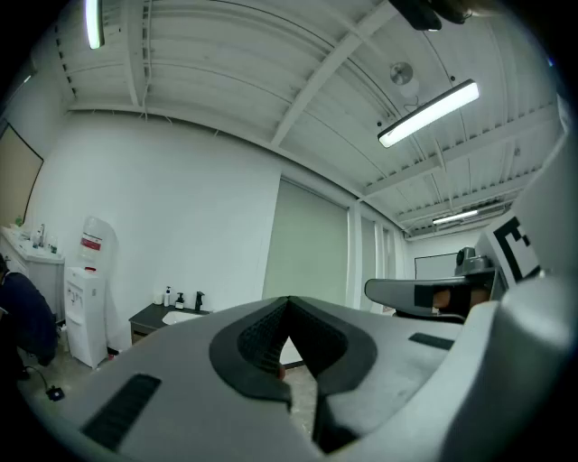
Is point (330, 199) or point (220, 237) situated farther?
point (330, 199)

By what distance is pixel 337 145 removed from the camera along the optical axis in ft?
5.24

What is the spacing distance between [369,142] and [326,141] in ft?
1.88

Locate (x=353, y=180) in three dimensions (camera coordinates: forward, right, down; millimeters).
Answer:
(2174, 1133, -896)

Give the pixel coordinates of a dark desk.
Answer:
(150,315)

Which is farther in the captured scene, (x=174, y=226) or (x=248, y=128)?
(x=248, y=128)

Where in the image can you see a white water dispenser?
(85, 290)

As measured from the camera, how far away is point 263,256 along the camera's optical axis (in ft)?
4.48

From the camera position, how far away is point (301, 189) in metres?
2.00

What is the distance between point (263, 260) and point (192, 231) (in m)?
0.73

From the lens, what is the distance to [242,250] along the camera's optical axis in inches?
50.38

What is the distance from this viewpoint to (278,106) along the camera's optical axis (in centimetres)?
118.4

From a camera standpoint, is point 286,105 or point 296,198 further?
point 296,198

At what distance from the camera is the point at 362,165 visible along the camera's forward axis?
1.84m

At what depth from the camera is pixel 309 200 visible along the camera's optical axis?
203.2 cm

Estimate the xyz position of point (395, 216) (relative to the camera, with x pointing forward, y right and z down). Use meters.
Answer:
(2.919, 2.677, -0.378)

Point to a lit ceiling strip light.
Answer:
(428, 112)

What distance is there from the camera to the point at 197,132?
49.06 inches

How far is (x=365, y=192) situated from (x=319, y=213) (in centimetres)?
104.6

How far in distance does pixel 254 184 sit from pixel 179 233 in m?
0.92
